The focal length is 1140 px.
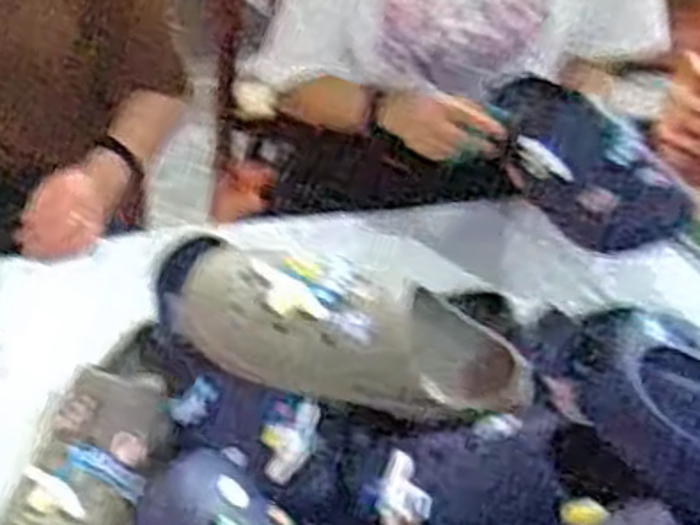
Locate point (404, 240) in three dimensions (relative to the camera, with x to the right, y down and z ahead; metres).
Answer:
(0.055, -0.024, 1.236)

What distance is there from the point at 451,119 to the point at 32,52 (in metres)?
0.479

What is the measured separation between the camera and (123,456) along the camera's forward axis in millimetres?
881

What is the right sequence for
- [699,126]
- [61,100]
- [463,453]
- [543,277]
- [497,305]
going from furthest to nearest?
[699,126] > [61,100] > [543,277] > [497,305] > [463,453]

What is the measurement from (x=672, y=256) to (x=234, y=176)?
0.689m

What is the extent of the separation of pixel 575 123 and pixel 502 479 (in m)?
0.507

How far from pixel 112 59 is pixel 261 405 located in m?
0.584

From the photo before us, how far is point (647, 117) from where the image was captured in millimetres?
1675

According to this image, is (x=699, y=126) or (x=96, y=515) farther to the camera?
(x=699, y=126)

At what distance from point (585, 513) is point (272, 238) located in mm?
538

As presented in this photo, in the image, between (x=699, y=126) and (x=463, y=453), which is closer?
(x=463, y=453)

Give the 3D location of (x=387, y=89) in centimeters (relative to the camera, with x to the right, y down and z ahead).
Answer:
(4.0, -19.6, 131.7)

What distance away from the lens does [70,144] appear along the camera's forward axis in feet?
4.312

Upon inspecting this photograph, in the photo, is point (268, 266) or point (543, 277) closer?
point (268, 266)

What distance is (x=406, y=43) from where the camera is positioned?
1.256 meters

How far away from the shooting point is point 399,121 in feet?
4.193

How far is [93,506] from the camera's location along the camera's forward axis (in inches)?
33.50

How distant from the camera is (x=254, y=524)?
736mm

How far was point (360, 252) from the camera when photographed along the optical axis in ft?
3.921

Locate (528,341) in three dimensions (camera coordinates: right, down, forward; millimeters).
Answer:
(149, 67, 1021)

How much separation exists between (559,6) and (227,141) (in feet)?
1.849

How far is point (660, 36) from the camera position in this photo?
1426 millimetres

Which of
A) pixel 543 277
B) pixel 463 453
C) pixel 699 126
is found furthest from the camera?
pixel 699 126
